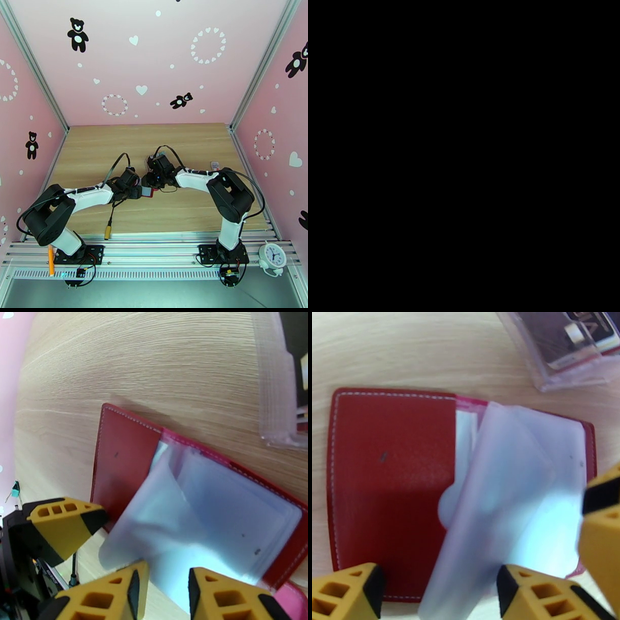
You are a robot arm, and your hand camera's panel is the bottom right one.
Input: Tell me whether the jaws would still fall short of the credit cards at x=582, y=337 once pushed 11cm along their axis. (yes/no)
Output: no
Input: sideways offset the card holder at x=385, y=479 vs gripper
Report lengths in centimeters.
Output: left 2.6cm
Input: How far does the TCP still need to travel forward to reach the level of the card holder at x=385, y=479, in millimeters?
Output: 24mm
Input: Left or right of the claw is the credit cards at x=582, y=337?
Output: right
